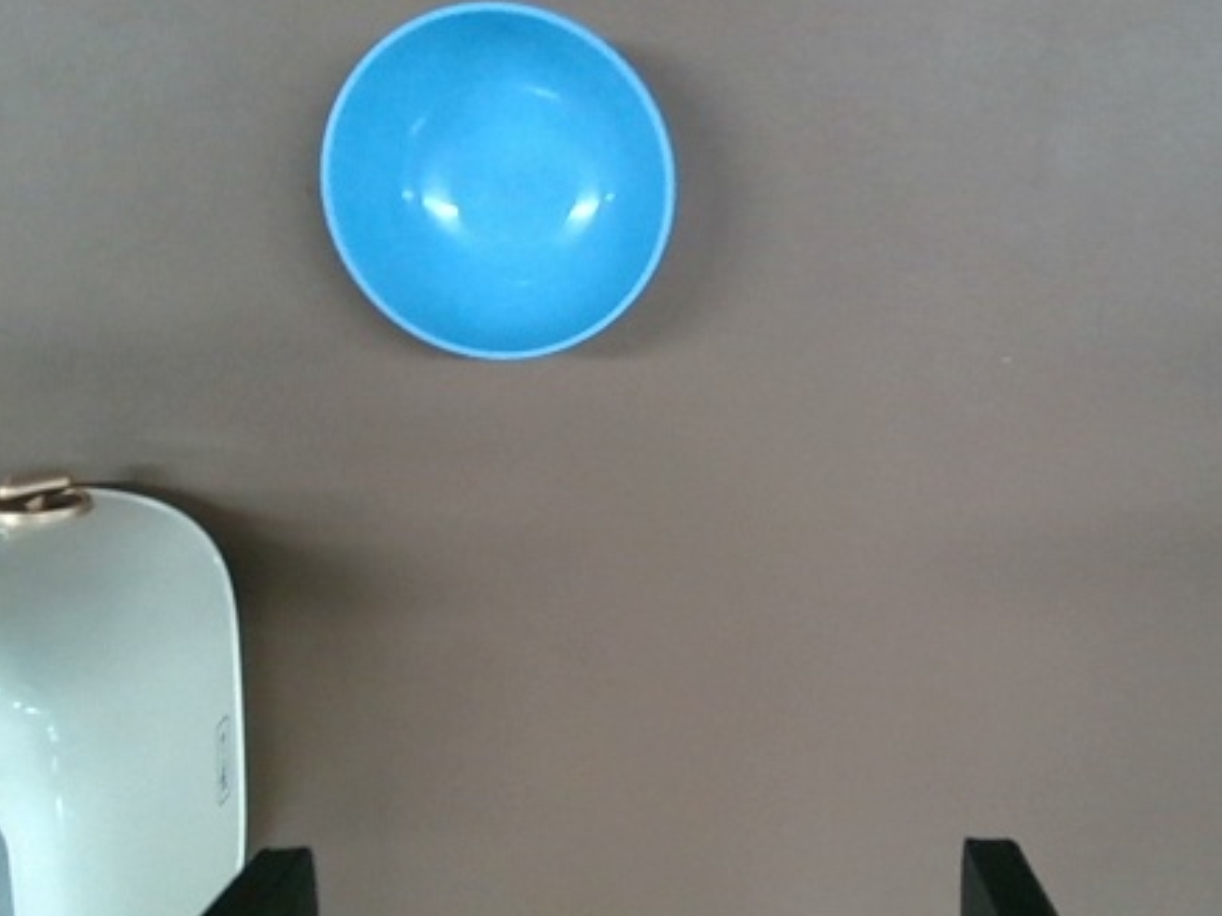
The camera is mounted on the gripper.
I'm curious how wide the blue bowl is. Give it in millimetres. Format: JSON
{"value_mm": 136}
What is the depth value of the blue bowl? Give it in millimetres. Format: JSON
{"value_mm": 465}
